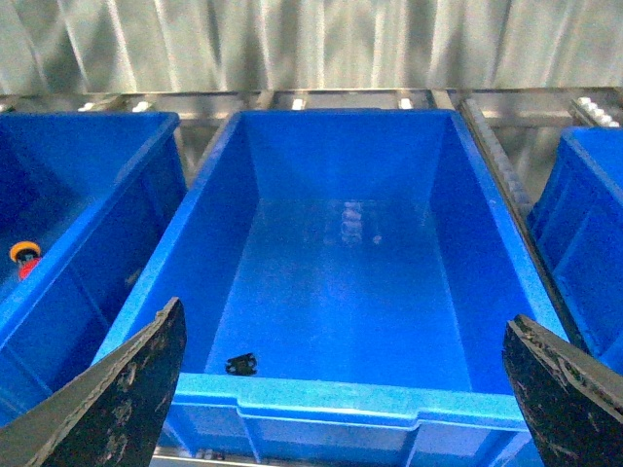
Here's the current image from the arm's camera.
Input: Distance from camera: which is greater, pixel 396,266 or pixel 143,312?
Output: pixel 396,266
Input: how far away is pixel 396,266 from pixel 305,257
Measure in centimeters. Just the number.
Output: 14.5
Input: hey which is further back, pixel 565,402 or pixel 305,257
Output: pixel 305,257
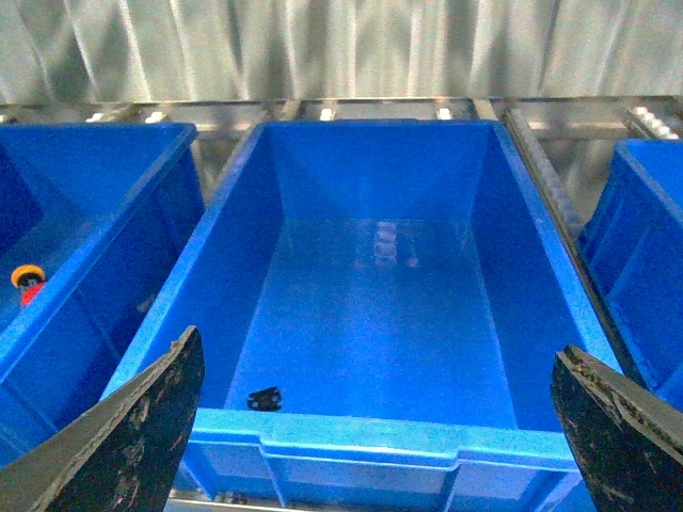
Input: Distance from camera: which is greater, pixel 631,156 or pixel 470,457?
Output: pixel 631,156
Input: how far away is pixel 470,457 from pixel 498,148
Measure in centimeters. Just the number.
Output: 46.5
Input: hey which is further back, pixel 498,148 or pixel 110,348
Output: pixel 498,148
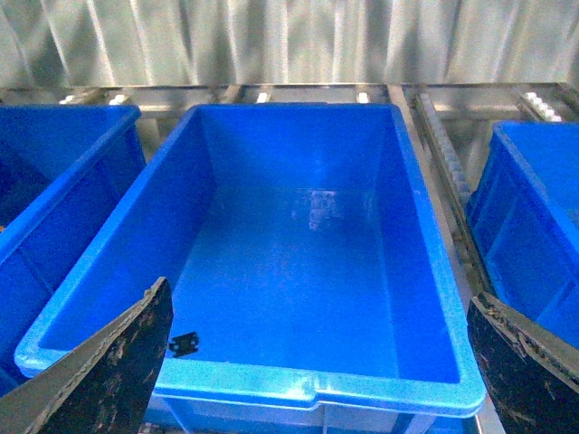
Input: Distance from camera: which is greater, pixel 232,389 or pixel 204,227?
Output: pixel 204,227
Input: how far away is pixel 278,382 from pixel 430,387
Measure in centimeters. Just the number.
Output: 10.0
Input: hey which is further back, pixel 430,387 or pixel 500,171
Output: pixel 500,171
